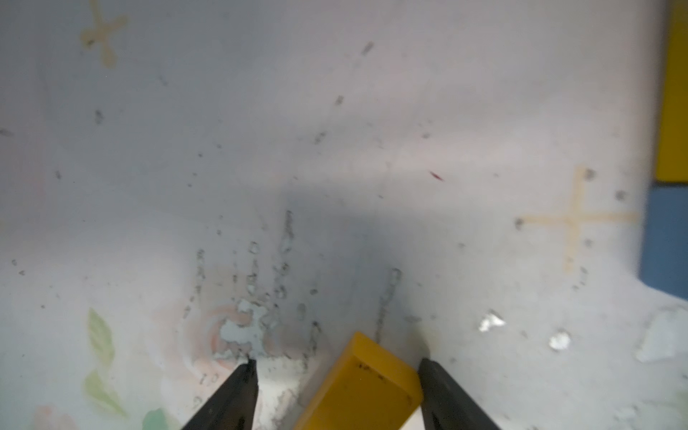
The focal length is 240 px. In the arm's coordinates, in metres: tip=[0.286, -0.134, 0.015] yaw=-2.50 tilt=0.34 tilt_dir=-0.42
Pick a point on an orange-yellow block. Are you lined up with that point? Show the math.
Orange-yellow block: at (369, 395)
Where the gripper would land: (337, 365)
Error right in the picture ≈ 0.013 m
Error up in the picture ≈ 0.000 m
Picture right, in the arm's axes = (cos(yaw), sin(yaw)) = (cos(-2.50), sin(-2.50)) = (-0.801, -0.598)
Picture up, in the arm's axes = (-sin(yaw), cos(yaw)) = (0.598, -0.801)
Move = error right * picture right + error up * picture up = 0.013 * (-0.801, -0.598) + 0.000 * (0.598, -0.801) = (-0.010, -0.008) m
New position = tip + move = (0.286, -0.134) + (-0.010, -0.008) = (0.276, -0.142) m
Length of the move = sqrt((-0.010)^2 + (-0.008)^2) = 0.013 m
Lined up (within 0.02 m)? 0.013 < 0.02, so yes
